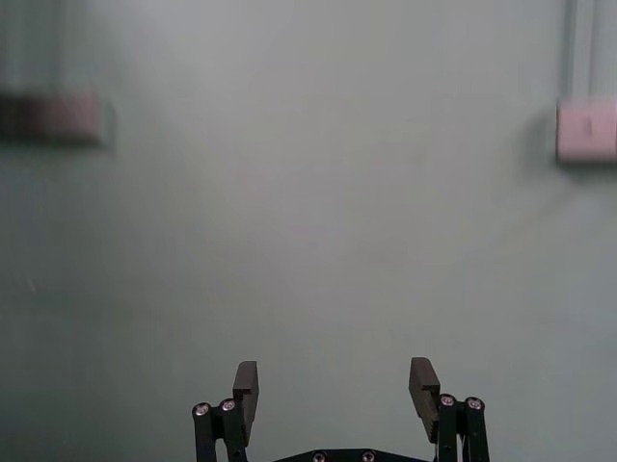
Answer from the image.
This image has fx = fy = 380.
sensor-to-spot at (x=383, y=127) distance:
66.7 cm
straight-line distance the spot at (x=383, y=127) to the spot at (x=190, y=147):
35.7 cm
the spot at (x=190, y=147) depth value:
71.3 cm
